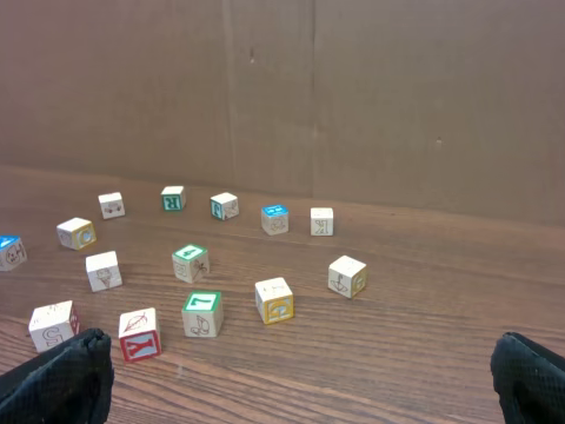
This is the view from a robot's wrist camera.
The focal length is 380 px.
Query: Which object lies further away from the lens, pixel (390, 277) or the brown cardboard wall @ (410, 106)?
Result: brown cardboard wall @ (410, 106)
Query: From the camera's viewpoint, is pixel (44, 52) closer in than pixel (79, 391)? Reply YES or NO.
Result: NO
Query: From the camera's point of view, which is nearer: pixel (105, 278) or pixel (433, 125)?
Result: pixel (105, 278)
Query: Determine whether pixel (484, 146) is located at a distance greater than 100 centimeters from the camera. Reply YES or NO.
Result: NO
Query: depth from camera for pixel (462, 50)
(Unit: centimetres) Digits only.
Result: 48.3
